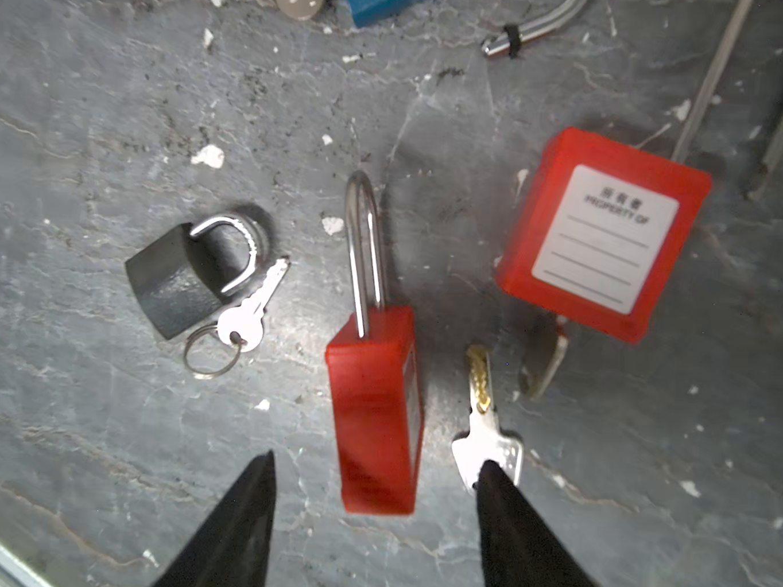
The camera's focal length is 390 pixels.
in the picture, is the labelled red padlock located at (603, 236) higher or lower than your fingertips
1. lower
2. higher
2

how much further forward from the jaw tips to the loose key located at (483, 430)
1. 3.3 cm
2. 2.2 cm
1

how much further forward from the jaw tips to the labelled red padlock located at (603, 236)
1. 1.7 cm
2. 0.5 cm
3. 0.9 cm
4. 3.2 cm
4

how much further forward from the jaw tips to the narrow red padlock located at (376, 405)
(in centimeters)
1.4 cm

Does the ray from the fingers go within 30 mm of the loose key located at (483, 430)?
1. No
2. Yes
1

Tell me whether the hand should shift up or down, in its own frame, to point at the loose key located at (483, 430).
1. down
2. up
1

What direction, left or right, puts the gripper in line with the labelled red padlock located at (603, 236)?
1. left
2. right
2

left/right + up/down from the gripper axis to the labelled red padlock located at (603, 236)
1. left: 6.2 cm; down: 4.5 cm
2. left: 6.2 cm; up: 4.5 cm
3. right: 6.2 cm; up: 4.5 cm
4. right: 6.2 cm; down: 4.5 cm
3

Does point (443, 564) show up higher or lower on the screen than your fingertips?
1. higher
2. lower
2

